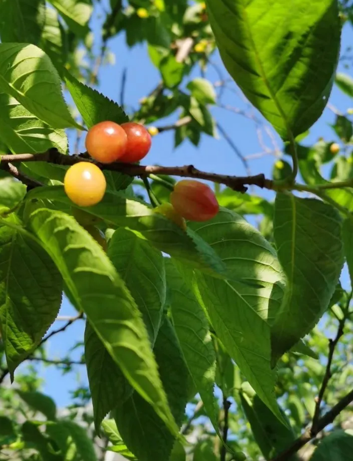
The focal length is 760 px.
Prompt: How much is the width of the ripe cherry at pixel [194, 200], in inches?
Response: 0.6 inches.

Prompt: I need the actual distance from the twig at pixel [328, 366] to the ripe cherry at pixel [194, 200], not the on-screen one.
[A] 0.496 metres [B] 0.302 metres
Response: [B] 0.302 metres

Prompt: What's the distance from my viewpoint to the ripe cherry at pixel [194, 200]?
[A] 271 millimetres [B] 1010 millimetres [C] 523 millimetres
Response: [A] 271 millimetres

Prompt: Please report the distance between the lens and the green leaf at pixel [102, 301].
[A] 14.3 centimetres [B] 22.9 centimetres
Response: [B] 22.9 centimetres

